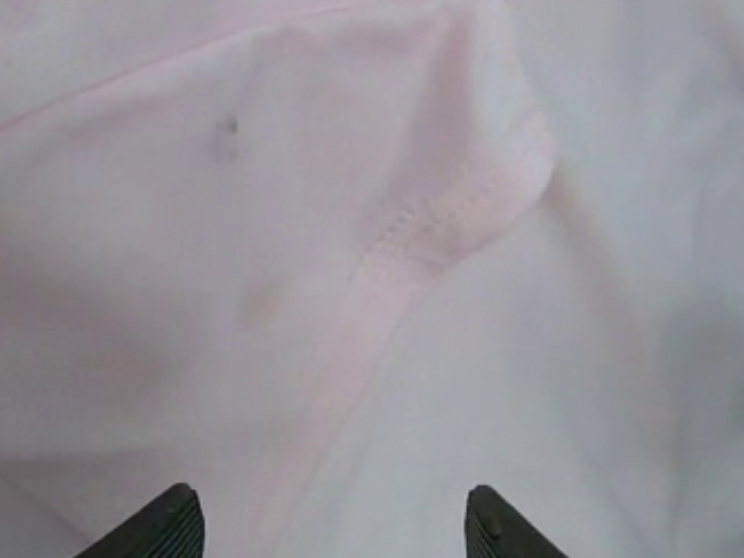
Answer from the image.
Measured from the fingertips, the pink cloth at column 346, row 183 is 9 cm away.
